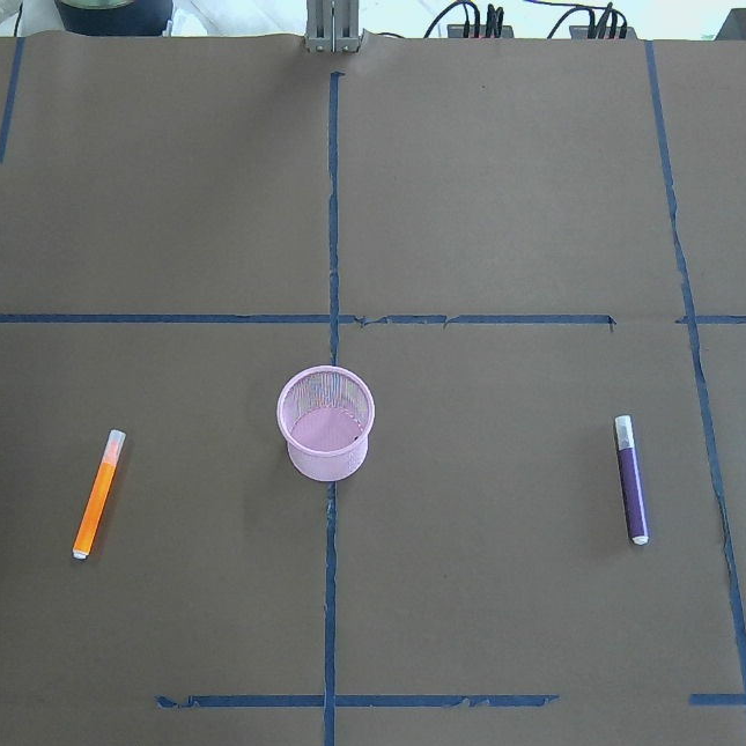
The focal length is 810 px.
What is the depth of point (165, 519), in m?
0.819
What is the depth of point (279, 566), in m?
0.800
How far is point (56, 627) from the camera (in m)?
0.777
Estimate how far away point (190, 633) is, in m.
0.778
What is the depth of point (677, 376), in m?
0.876
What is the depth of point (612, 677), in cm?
76.5
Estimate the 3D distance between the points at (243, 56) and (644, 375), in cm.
63.4
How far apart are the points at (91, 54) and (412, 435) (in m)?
0.644
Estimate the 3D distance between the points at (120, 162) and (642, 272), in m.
0.628
